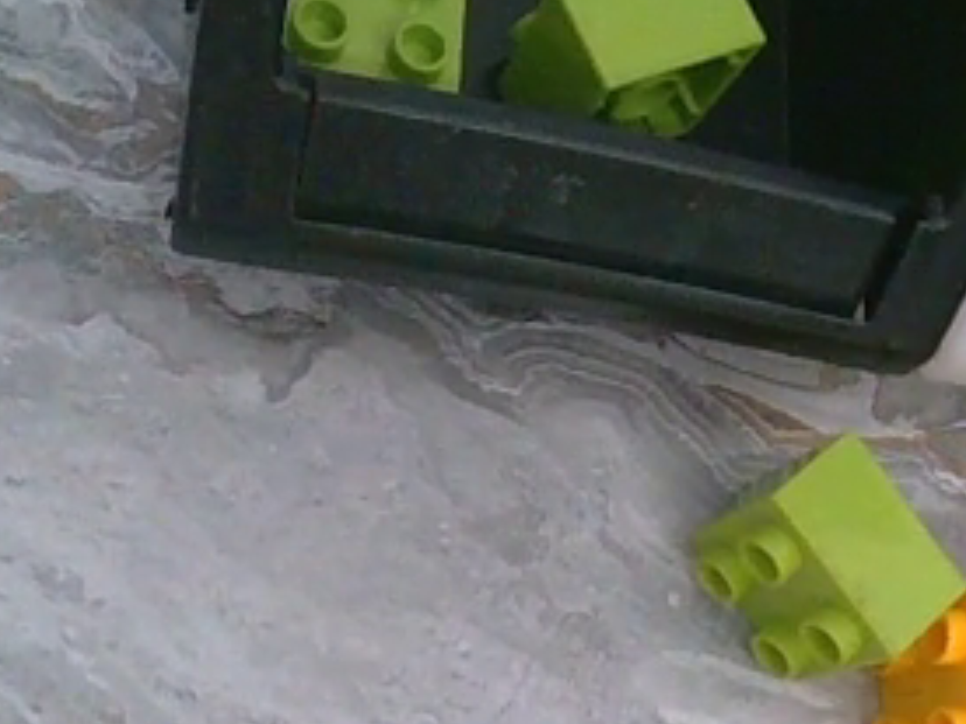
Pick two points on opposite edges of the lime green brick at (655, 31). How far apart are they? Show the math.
Real span ≈ 3.7 cm
Endpoints: (540, 5), (755, 54)
Span in pixels = √((755 − 540)² + (54 − 5)²) = 221 px
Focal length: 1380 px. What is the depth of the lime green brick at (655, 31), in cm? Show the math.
Distance from the camera = focal length × real span / span in pixels = 1380 × 3.7 / 221 = 23.1 cm
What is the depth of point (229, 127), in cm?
17.8
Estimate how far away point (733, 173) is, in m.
0.20
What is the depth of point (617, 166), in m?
0.20
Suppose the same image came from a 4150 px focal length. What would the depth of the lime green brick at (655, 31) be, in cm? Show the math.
Distance from the camera = focal length × real span / span in pixels = 4150 × 3.7 / 221 = 69.5 cm
